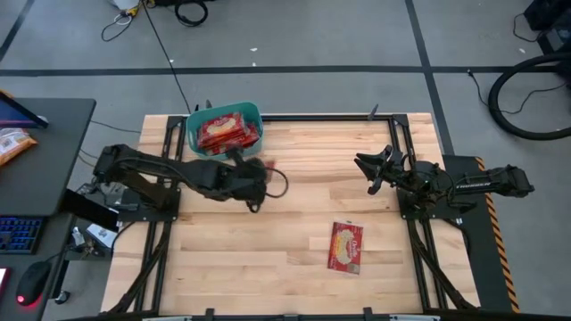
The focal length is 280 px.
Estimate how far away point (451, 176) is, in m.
0.849
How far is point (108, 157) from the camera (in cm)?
66.7
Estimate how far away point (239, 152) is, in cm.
76.5
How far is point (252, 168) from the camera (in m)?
0.735
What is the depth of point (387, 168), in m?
0.853
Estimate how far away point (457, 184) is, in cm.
83.6
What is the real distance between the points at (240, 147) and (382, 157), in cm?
44.0
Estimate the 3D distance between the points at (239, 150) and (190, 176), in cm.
17.4
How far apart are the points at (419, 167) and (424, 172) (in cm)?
1.8
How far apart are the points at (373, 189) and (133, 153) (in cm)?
63.2
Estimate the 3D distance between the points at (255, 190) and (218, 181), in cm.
8.7
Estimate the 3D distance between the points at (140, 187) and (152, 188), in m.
0.065
